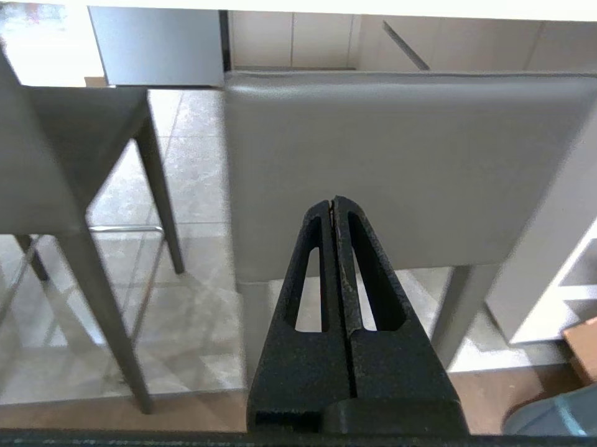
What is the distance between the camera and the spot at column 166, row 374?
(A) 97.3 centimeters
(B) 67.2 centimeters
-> A
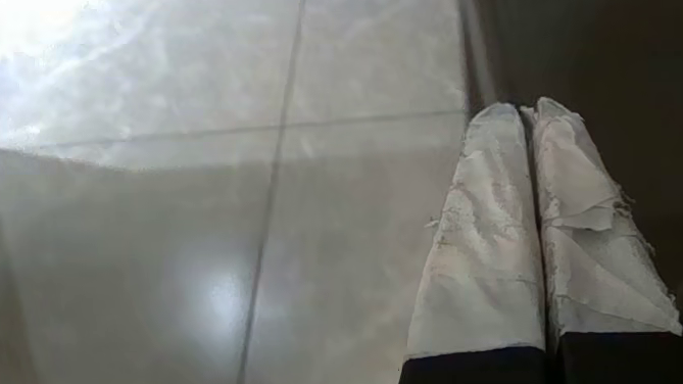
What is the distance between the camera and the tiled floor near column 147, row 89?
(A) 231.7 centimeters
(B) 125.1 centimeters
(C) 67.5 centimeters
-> B
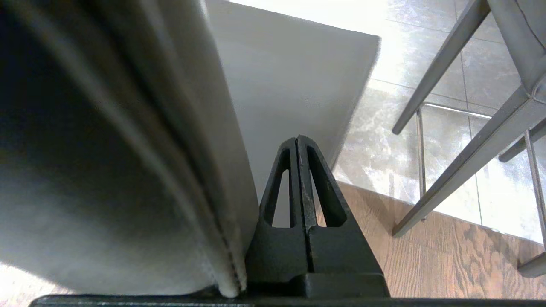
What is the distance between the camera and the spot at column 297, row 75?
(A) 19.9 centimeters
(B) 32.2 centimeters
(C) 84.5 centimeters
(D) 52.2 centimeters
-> B
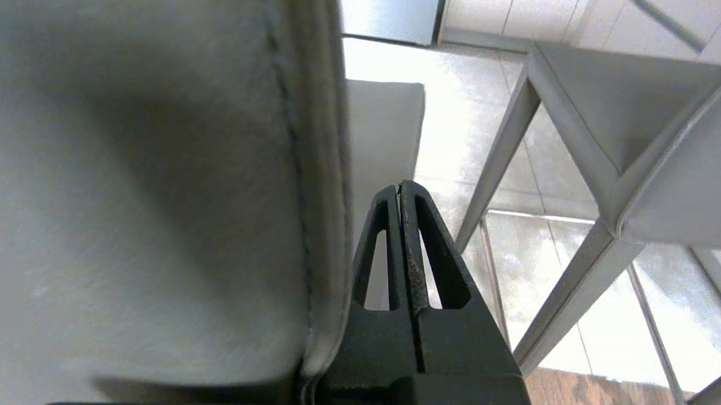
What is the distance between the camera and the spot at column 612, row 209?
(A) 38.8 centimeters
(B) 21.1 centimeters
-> A
